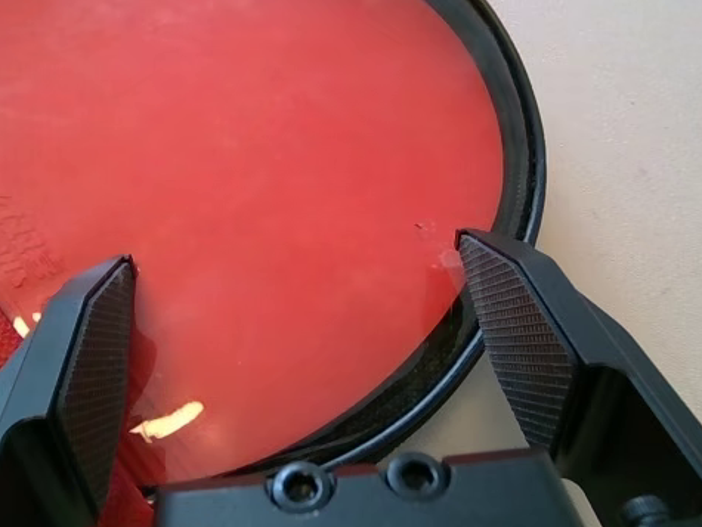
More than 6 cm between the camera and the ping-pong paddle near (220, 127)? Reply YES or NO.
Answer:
YES
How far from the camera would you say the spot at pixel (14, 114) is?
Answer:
11.9 cm
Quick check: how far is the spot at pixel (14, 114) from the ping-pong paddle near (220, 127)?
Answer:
4.5 cm
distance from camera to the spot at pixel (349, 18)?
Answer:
14.6 cm
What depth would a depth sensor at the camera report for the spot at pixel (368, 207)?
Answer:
13.1 cm
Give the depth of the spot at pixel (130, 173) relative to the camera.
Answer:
12.1 cm
